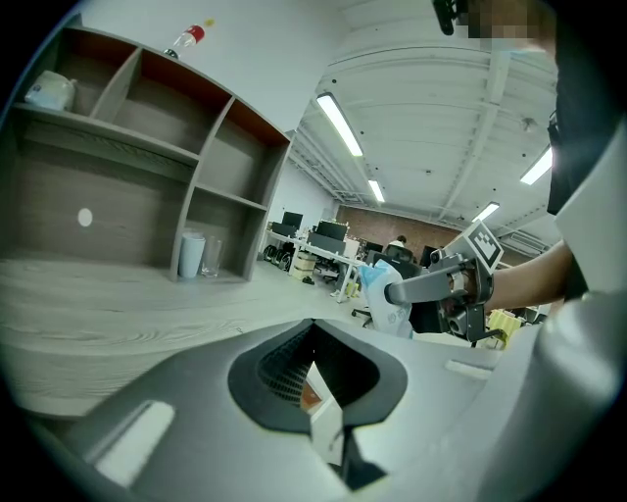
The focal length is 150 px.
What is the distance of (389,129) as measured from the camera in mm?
1809

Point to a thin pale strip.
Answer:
(327,422)

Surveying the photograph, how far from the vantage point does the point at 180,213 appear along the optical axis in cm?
32.0

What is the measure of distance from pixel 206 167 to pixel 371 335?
588mm

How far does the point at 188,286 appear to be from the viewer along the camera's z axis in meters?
0.335

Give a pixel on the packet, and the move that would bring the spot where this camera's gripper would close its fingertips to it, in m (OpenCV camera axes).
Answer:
(377, 295), offset (0.070, 0.005, 0.054)

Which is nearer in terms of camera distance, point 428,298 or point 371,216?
point 428,298

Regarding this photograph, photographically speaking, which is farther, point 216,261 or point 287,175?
point 287,175

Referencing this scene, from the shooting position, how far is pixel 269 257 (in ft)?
11.558

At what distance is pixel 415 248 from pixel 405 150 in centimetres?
292.4

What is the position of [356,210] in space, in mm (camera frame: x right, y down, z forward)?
(1546, -1307, 5064)

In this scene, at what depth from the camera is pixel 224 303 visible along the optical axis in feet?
1.114

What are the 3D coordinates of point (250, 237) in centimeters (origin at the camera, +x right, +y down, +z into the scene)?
(-24.0, -3.6, 54.6)

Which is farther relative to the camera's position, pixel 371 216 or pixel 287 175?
pixel 371 216

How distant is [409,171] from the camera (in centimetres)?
258.0

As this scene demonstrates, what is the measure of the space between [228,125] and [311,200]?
426.5cm

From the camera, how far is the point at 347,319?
6.196 ft

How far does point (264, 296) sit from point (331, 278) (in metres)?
3.229

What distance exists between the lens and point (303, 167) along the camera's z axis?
3694mm
